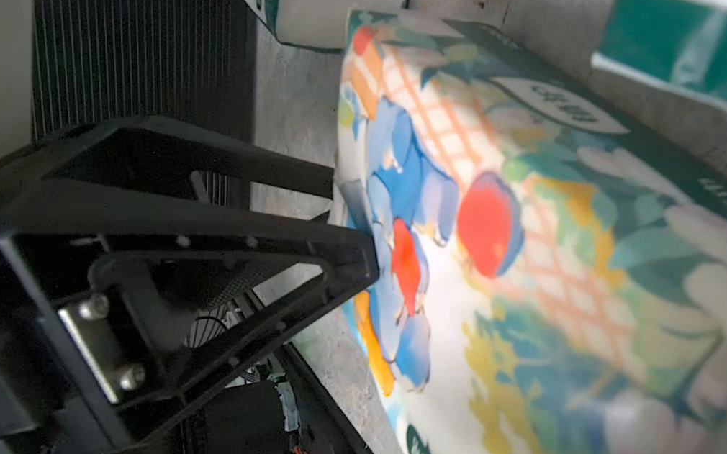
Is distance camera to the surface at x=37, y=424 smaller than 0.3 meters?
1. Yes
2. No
1
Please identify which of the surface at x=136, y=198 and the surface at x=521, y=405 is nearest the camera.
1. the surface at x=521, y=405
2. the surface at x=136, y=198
1
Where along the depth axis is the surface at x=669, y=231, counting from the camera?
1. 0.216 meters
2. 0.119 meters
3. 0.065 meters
3
